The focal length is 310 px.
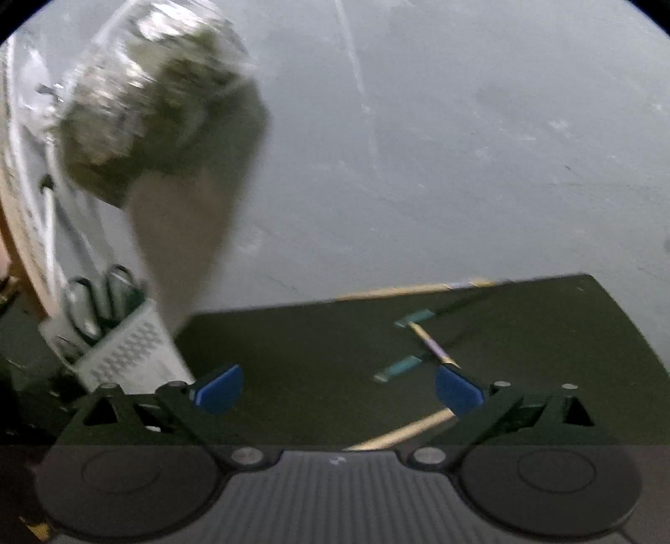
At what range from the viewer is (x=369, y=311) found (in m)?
0.428

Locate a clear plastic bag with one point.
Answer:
(147,105)

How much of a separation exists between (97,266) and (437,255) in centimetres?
69.5

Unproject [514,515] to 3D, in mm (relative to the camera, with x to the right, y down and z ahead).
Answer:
(28, 38, 33)

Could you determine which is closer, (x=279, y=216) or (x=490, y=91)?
(x=490, y=91)

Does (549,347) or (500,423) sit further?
(549,347)

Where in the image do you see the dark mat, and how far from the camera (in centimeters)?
[293,356], 38.0 centimeters

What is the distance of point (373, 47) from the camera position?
290 mm

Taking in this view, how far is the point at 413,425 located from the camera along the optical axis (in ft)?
0.845

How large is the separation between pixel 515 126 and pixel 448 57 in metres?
0.117

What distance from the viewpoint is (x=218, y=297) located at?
0.507 m

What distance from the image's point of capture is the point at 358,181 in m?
0.377

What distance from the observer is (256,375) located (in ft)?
1.186

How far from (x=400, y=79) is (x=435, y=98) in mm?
46

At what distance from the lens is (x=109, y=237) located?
0.497 meters

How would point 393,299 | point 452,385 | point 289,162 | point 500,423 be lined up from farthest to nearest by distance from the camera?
point 393,299
point 289,162
point 452,385
point 500,423

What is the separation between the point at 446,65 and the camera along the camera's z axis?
0.285 metres

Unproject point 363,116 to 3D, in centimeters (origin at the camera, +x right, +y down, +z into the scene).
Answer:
(3.0, -19.7, 33.6)

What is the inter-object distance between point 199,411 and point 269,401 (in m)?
0.270
